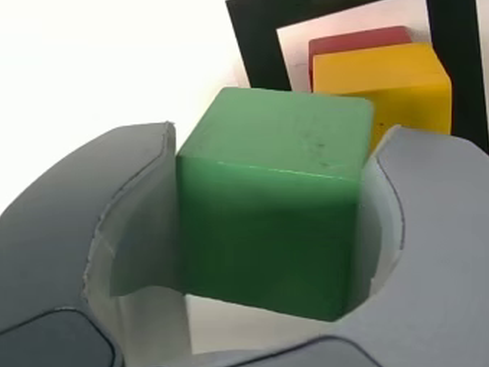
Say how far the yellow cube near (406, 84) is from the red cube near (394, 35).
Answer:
2.7 in
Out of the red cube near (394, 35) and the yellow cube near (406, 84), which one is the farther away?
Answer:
the red cube
